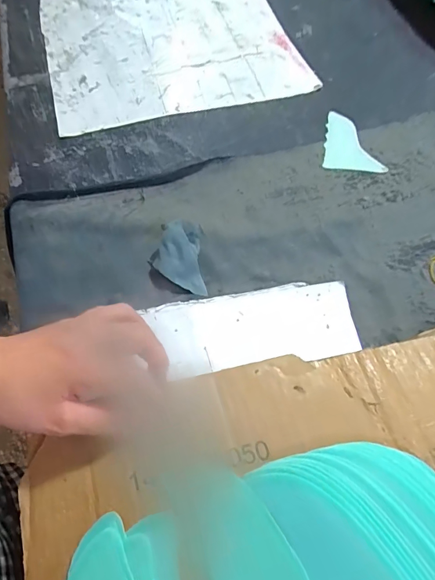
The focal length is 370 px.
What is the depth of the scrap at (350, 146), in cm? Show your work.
Edges: (322, 167), (386, 167)
Physical size ≈ 7.5 cm
Size in pixels = 386 − 322 = 64 px
Depth = focal length × physical size ÷ size in pixels = 370 × 7.5 ÷ 64 = 43.4 cm
